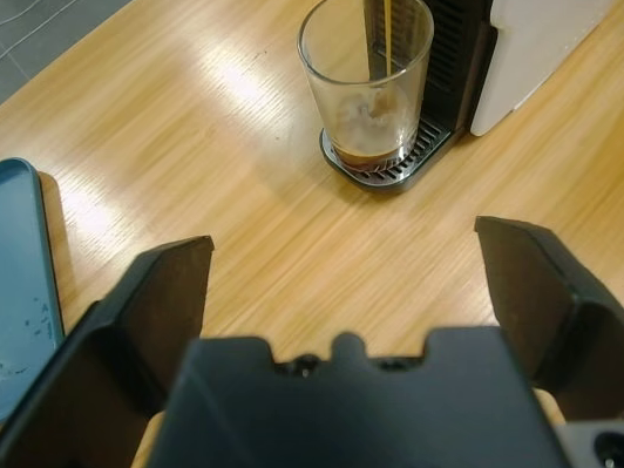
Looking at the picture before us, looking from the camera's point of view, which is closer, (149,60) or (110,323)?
(110,323)

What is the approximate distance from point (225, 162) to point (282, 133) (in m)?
0.055

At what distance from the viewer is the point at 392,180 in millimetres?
249

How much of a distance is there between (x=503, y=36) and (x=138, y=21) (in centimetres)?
38.9

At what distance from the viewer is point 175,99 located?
35.6 cm

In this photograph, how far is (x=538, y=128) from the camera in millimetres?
265

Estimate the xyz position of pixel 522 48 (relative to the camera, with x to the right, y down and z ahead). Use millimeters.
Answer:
(126, -111, 208)

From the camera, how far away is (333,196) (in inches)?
10.97

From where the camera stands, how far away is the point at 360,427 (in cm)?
4.4

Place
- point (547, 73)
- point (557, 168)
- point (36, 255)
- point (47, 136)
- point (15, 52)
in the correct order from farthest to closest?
1. point (15, 52)
2. point (47, 136)
3. point (36, 255)
4. point (547, 73)
5. point (557, 168)

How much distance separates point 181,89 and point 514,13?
0.294m

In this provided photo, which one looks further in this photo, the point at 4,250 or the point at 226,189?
the point at 4,250

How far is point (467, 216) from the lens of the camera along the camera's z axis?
249 millimetres

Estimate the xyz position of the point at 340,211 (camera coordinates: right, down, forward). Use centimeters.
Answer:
(2.3, -1.7, 27.2)

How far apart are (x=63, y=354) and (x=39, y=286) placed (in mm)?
292

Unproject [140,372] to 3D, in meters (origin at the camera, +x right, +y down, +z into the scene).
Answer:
(-0.040, 0.032, 0.081)

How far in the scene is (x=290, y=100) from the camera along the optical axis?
327 millimetres

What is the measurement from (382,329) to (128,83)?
348mm

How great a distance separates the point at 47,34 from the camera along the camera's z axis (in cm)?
192.9

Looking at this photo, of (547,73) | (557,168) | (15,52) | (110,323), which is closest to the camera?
(110,323)

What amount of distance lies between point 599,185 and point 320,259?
208mm

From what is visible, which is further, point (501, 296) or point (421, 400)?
point (501, 296)

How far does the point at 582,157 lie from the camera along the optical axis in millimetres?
248
